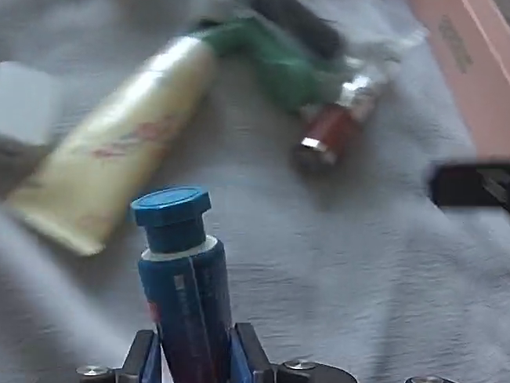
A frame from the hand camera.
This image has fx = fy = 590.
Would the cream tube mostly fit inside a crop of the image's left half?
Yes.
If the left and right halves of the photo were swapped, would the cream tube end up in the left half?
No.
